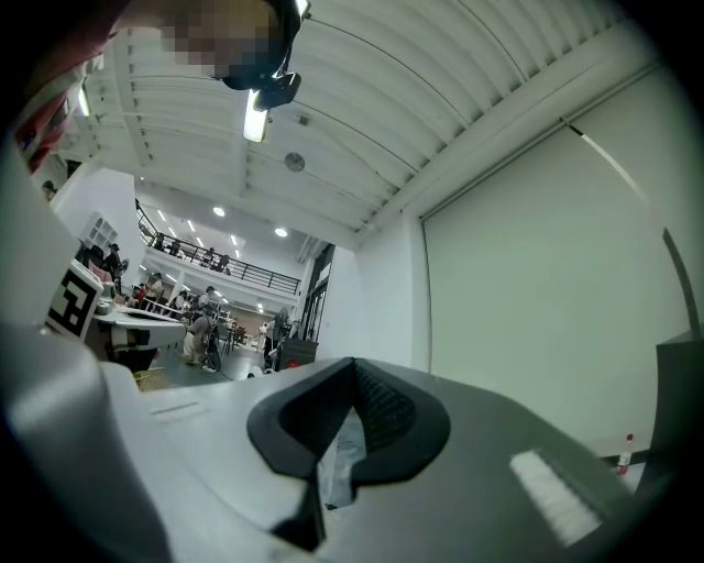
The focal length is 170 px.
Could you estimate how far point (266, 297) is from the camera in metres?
6.215

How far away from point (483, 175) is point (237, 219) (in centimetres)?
699.1

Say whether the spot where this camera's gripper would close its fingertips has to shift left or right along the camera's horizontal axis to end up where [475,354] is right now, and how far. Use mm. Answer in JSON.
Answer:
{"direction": "right", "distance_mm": 805}

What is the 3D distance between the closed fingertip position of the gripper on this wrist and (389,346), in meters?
1.413

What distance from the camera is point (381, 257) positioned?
6.479ft

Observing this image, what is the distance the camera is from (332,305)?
2.977 m

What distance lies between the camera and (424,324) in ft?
4.209

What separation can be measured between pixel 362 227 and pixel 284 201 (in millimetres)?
1228

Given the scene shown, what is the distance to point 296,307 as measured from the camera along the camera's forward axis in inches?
247.44

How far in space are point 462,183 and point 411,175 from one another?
1.851ft

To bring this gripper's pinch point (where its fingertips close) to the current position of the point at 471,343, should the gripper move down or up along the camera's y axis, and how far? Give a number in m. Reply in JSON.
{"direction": "down", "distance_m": 0.392}

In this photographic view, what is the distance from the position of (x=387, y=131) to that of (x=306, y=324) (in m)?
5.438

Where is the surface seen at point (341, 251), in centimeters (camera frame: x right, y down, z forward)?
(-27.2, -56.4, 344.6)

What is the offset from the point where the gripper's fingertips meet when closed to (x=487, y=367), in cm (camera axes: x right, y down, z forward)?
(83.5, 50.5, 68.6)

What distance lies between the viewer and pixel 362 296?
6.860ft

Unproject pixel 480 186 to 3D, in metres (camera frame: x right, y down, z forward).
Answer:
(1.128, -0.825, 1.169)

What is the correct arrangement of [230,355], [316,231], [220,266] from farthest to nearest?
[220,266] > [230,355] > [316,231]

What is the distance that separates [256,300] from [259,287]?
0.713 meters

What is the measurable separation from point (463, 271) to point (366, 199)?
4.839ft

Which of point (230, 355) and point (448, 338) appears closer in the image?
point (448, 338)

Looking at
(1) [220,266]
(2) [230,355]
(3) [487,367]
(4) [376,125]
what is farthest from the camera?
(1) [220,266]

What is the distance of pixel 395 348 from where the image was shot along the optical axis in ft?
4.279

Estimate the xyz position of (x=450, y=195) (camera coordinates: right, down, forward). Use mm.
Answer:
(968, -838, 1440)

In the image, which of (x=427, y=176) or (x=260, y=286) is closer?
(x=427, y=176)

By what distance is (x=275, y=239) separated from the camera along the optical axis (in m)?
6.049

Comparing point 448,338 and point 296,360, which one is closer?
point 448,338

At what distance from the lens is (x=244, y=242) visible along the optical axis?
606.3cm
